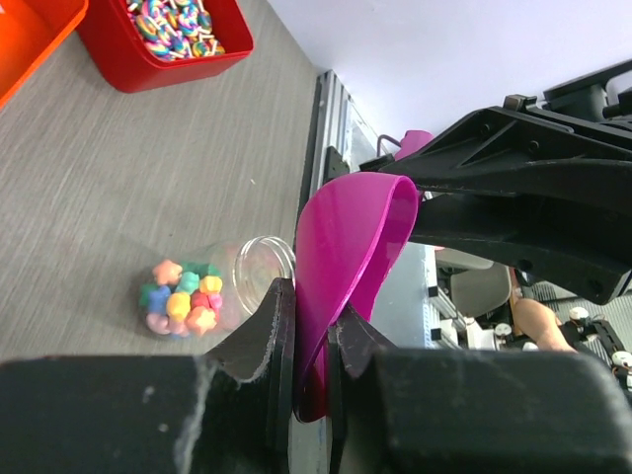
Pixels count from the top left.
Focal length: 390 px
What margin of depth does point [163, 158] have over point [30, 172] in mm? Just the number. 106
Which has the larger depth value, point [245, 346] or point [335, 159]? point [335, 159]
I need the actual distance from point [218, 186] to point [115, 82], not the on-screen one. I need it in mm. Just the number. 144
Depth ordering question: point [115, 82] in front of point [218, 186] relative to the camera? yes
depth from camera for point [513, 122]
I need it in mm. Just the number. 202
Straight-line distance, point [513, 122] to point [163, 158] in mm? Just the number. 317
